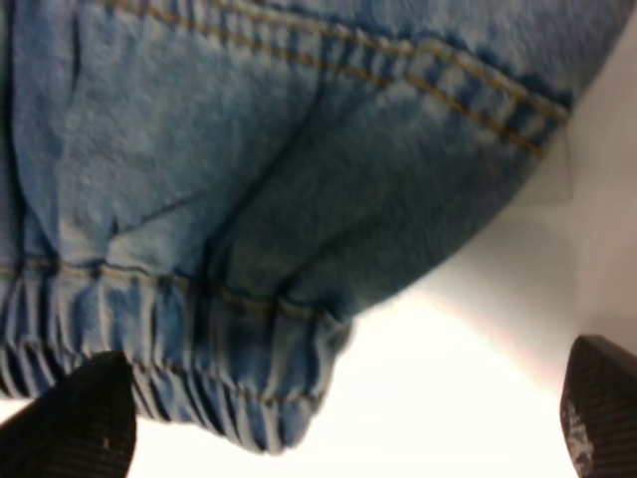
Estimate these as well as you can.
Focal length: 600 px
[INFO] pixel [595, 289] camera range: 115 mm.
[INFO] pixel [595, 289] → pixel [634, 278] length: 7 mm.
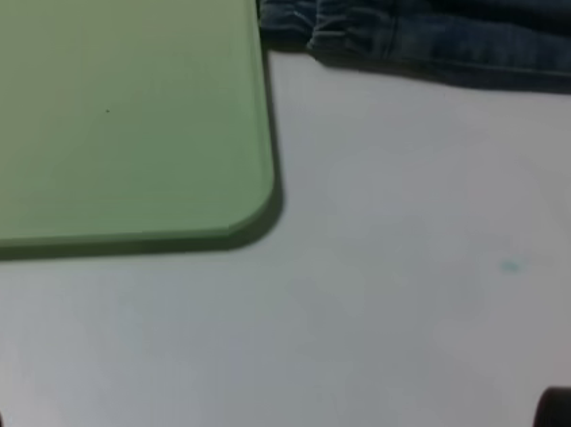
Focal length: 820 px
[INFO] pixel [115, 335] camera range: 323 mm.
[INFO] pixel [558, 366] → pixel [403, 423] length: 66 mm.
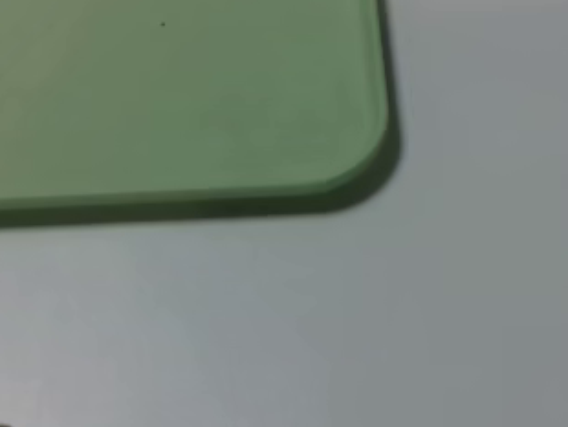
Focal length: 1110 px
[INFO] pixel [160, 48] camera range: 383 mm.
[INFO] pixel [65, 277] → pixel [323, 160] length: 89 mm.
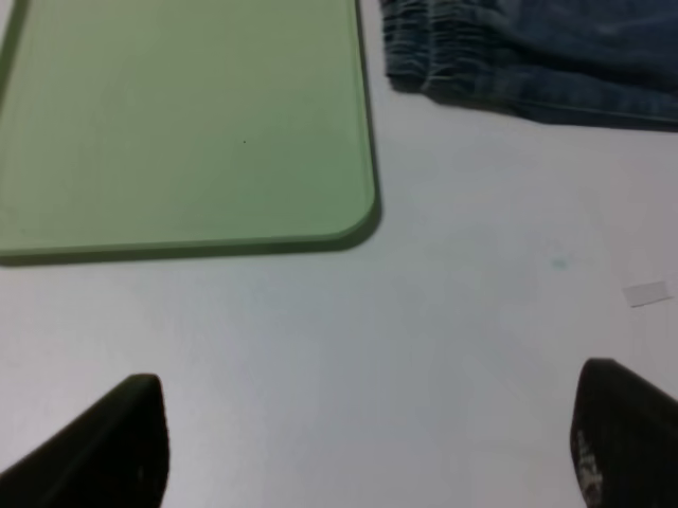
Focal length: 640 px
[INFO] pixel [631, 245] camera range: 352 mm.
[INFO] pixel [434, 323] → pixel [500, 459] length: 71 mm.
